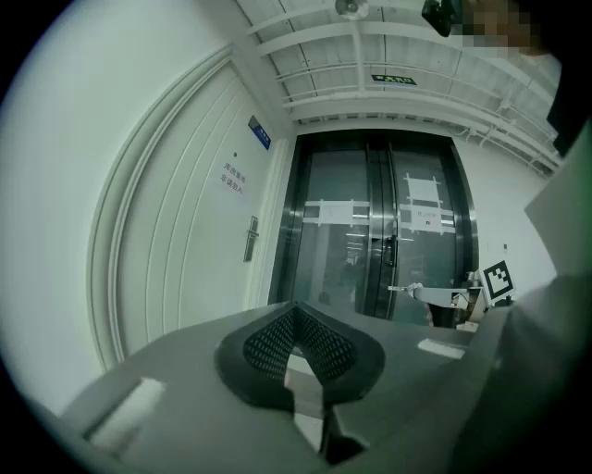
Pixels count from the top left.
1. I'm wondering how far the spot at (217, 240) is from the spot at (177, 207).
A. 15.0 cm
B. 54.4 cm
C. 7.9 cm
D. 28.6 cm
D
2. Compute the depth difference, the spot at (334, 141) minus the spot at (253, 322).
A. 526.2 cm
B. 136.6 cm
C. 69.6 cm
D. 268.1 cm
B
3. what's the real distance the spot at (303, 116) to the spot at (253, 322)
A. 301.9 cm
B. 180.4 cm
B
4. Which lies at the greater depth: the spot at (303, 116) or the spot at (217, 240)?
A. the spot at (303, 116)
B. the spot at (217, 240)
A
